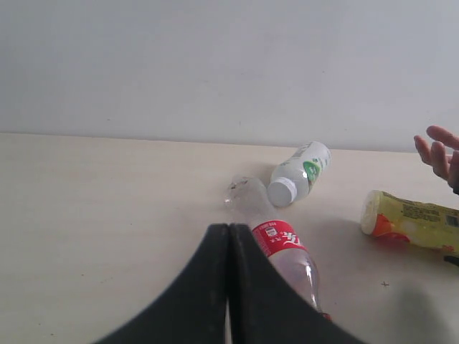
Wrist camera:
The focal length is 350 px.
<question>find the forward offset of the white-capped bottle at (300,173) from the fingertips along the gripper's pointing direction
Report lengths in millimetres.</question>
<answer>Roughly 389 mm.</answer>
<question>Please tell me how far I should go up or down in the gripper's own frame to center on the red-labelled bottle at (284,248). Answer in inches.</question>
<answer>Move the gripper 5.7 in down.</answer>
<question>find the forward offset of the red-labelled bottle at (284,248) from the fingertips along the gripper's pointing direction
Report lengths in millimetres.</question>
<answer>Roughly 205 mm.</answer>
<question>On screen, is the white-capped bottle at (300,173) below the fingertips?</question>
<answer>No.</answer>
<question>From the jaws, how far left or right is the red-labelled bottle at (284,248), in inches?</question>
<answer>About 2.2 in right.</answer>
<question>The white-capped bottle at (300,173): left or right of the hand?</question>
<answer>Right, as far as I can tell.</answer>
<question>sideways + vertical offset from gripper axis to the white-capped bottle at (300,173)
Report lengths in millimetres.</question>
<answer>It's 107 mm right and 140 mm down in the gripper's frame.</answer>
